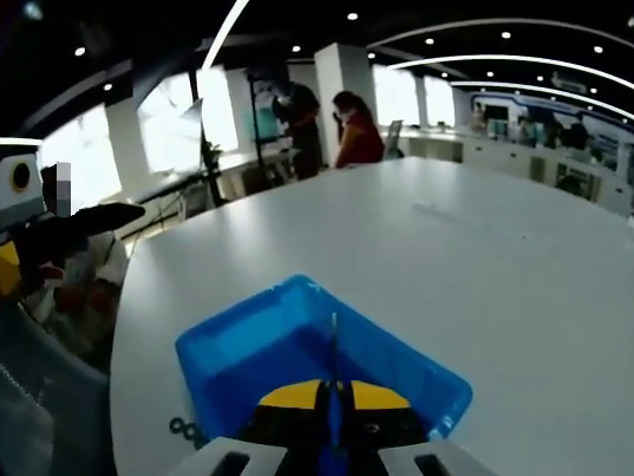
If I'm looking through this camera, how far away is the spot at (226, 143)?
The distance between the lens and the spot at (226, 143) is 3.74 metres.
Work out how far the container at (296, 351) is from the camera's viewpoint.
The distance from the camera to the container at (296, 351) is 0.20 metres.
